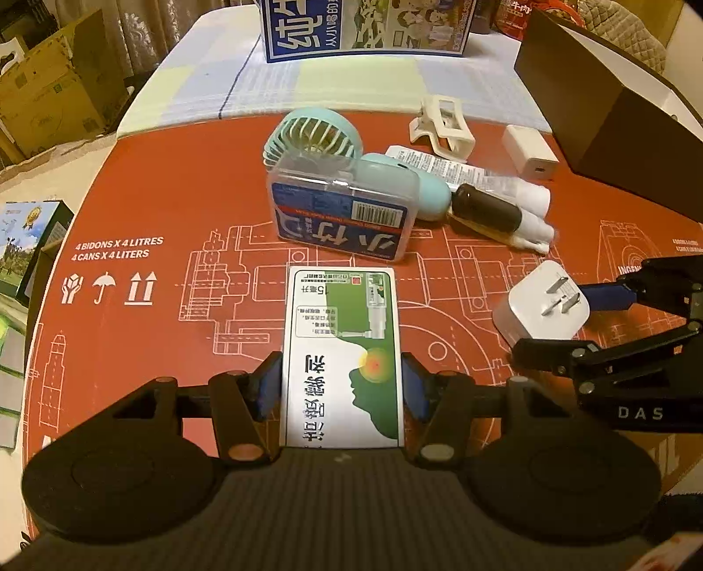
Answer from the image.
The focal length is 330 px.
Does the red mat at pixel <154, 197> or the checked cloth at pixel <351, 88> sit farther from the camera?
the checked cloth
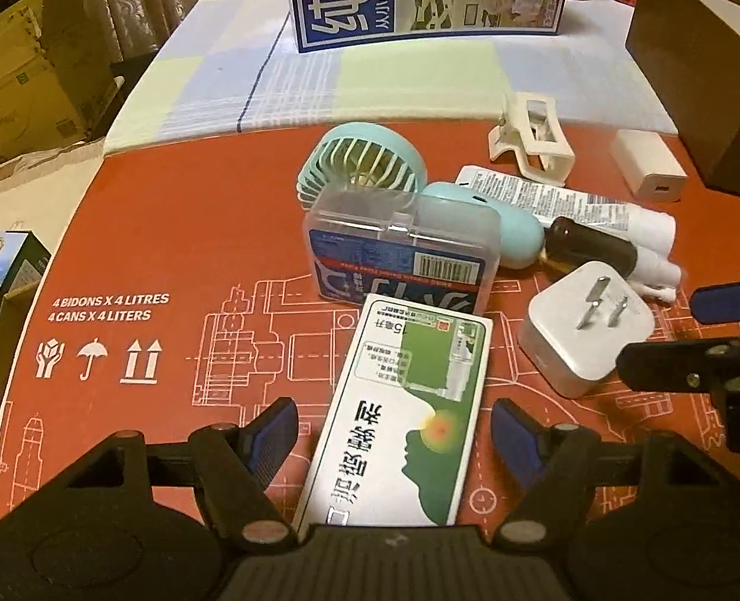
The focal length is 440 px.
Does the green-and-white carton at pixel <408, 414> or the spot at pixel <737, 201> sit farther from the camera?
the spot at pixel <737, 201>
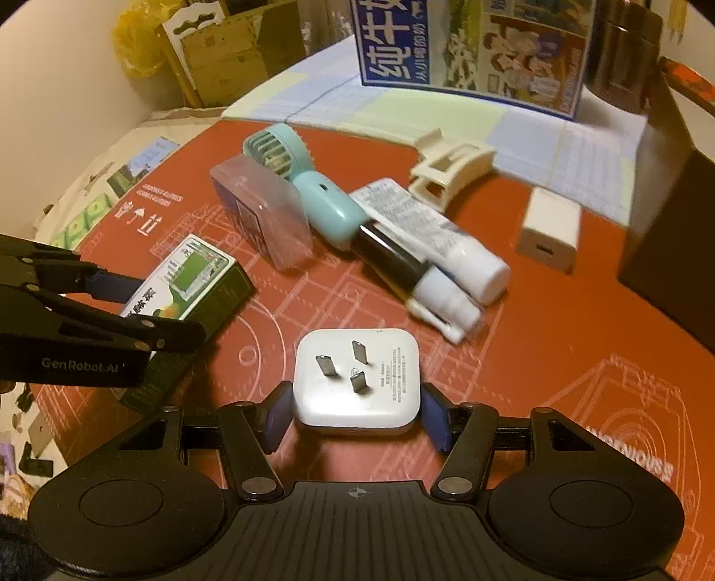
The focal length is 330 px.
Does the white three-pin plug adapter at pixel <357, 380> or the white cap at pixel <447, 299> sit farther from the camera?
the white cap
